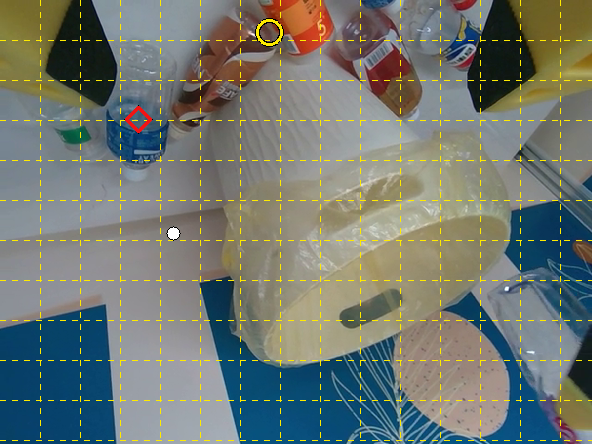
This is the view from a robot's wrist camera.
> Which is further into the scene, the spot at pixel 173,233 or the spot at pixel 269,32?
The spot at pixel 173,233, it's more distant.
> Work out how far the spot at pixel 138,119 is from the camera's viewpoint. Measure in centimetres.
Estimated at 38.2 cm.
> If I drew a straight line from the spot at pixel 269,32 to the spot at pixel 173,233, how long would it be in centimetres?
~33.4 cm
